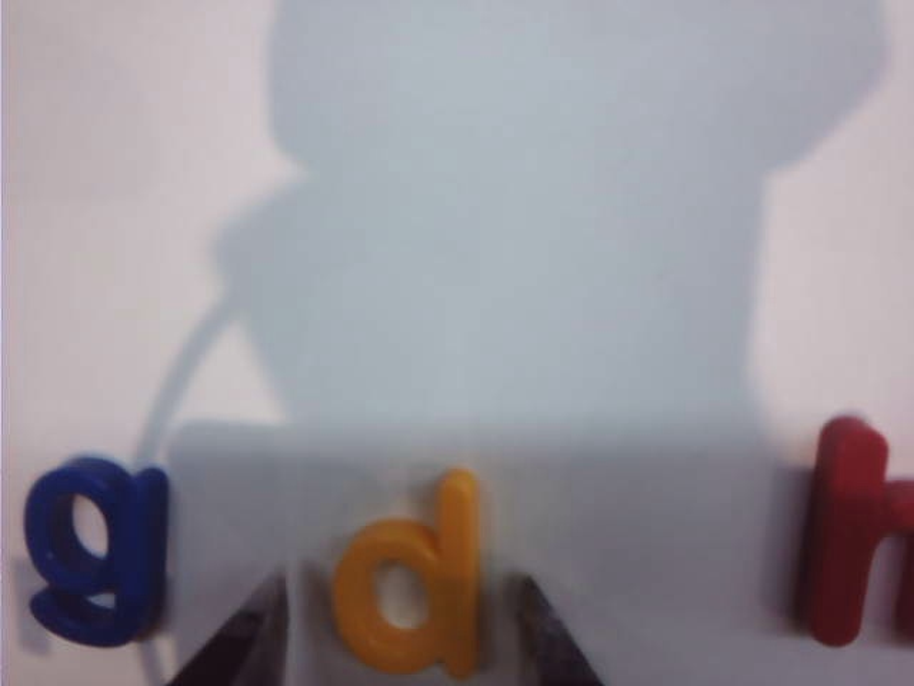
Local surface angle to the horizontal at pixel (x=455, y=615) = 1 degree
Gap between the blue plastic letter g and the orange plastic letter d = 3 centimeters
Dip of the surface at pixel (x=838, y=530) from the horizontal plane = 0 degrees
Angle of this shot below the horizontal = 75 degrees
